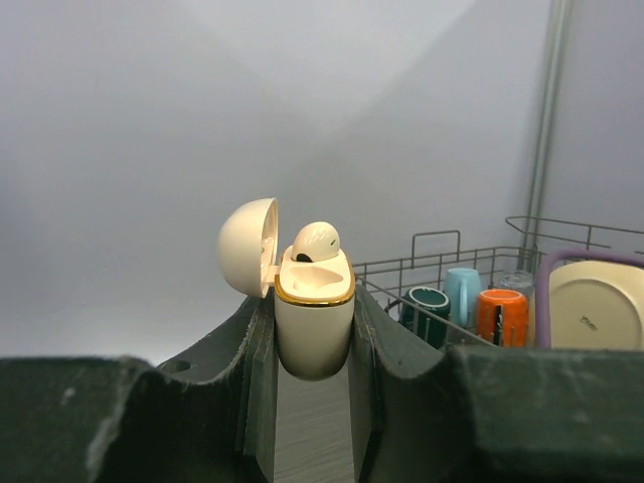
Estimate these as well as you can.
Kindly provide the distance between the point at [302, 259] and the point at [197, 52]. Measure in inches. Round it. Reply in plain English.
distance from the point at [302, 259] to the point at [197, 52] is roughly 24 in
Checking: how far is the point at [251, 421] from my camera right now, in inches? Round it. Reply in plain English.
The distance from the camera to the point at [251, 421] is 3 in.
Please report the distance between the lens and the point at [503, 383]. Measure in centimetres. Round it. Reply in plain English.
Seen from the camera, the point at [503, 383] lies at a depth of 3 cm.
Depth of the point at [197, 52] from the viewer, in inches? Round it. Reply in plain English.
The z-distance from the camera to the point at [197, 52] is 24 in.
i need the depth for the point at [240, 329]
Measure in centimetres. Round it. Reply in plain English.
The point at [240, 329] appears at a camera distance of 10 cm.
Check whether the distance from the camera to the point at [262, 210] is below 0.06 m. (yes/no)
no
